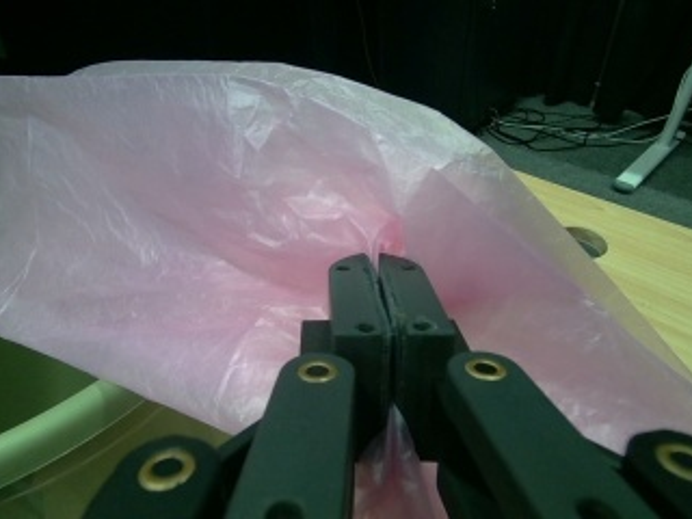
Roughly how much farther back than the pink plastic bag at 176,217 is point 658,158?
A: 154 centimeters B: 501 centimeters C: 278 centimeters
A
How much distance separates the camera from point 286,318?
A: 8 centimeters B: 13 centimeters
B
Which is nearer to us in this shot, point 680,275 or point 349,50?
A: point 349,50 B: point 680,275
B
What's the additional depth of point 390,22 compared with point 61,230?
A: 748 centimeters B: 247 centimeters C: 430 centimeters D: 142 centimeters
D
I need to know: is point 407,334 over 10 centimeters from the camera?
A: No B: Yes
A
